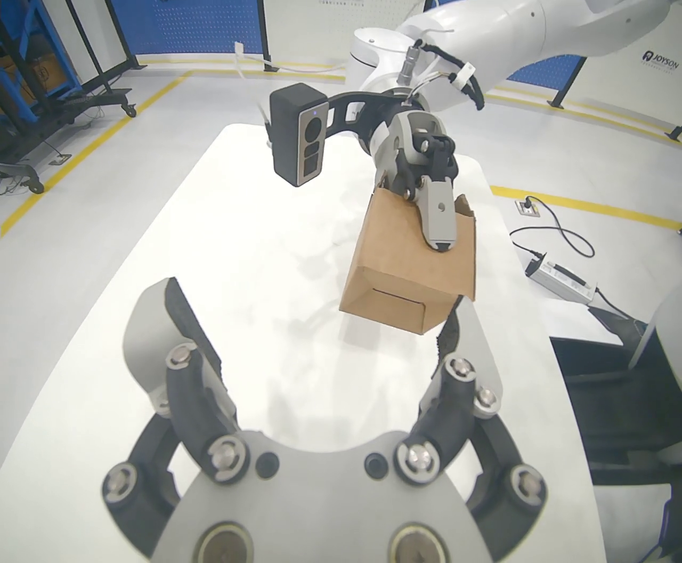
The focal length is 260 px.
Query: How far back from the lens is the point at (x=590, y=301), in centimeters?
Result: 101.6 cm or so.
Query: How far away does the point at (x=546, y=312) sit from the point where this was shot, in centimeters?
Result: Close to 64.8 cm.
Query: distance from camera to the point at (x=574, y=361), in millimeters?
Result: Estimated at 594 mm.
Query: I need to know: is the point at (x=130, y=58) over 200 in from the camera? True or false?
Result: False
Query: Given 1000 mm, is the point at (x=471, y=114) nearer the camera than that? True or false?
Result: False
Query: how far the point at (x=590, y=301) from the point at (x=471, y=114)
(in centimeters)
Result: Close to 194.6 cm.
